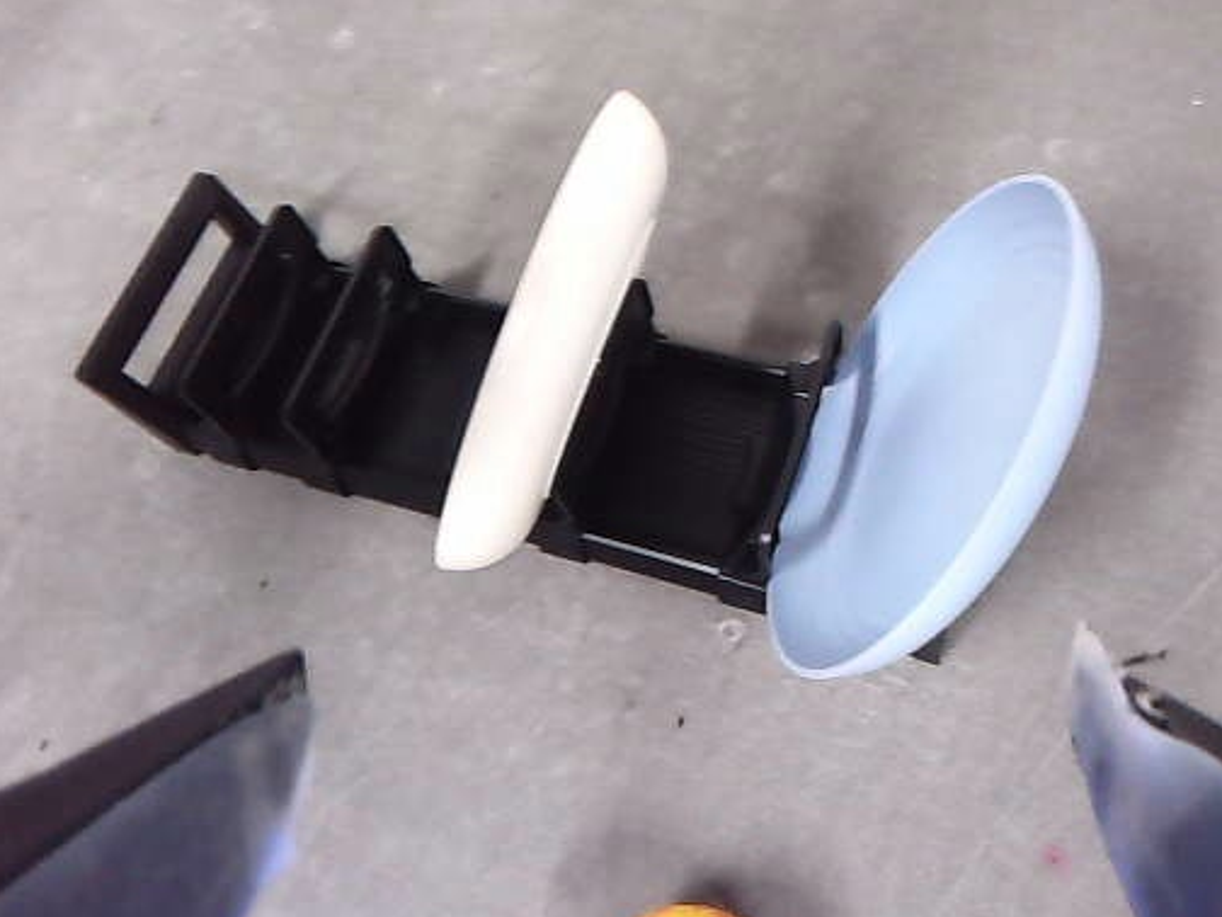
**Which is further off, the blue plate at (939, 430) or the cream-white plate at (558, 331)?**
The blue plate.

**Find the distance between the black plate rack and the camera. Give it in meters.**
Approx. 0.509 m.

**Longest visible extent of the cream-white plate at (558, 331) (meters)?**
Approx. 0.177 m.

